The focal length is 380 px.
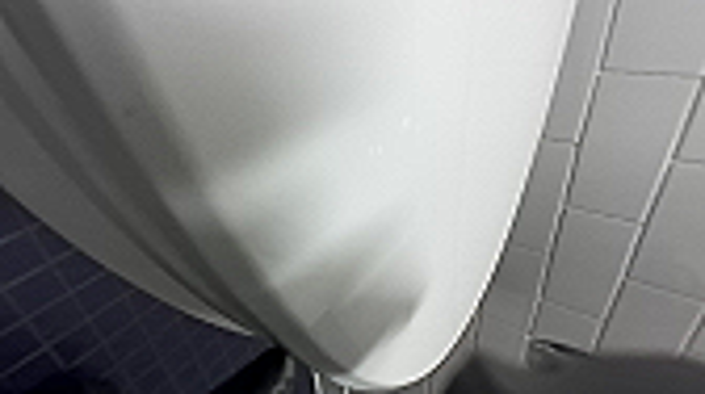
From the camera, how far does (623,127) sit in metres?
0.389

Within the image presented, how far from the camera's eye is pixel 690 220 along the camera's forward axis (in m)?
0.387

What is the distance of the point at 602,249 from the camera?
0.452 m

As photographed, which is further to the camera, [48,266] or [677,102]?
[48,266]

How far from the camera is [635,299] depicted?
0.454 m

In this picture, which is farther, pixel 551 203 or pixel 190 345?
pixel 190 345

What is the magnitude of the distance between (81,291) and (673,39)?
0.719 meters

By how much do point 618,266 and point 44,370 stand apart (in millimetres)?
730

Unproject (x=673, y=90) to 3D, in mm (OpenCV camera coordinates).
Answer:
(310, -111, 353)

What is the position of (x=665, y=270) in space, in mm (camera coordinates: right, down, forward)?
(360, 72, 420)

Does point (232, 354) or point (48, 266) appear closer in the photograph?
point (48, 266)

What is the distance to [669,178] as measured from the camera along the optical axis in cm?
38.3

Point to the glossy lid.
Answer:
(316, 157)

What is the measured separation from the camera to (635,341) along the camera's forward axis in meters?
0.477

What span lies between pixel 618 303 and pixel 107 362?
2.311ft

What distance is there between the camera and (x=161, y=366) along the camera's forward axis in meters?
0.624

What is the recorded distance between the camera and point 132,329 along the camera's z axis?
56.5cm

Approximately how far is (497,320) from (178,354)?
1.770 ft
